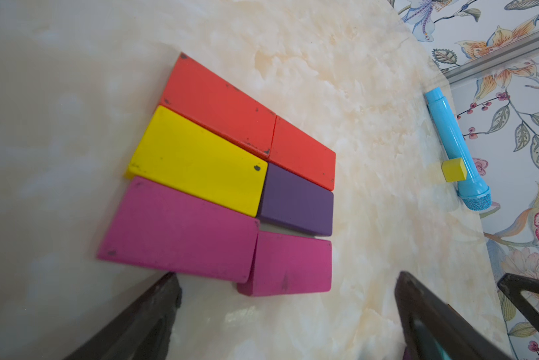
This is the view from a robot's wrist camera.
How much should the hand move up or down, in its own frame, to line up with the yellow brick at pixel 182,157 (inches)?
1.8 inches up
How far left/right must the TCP travel to sit in line with the purple brick at pixel 297,203 (inches)?
0.2 inches right
How far back from the lens is the yellow brick at pixel 182,157 (inches)?
3.8 inches
How far does the TCP still need to travel forward to reach the level of the purple brick at pixel 297,203 (inches)?
1.9 inches
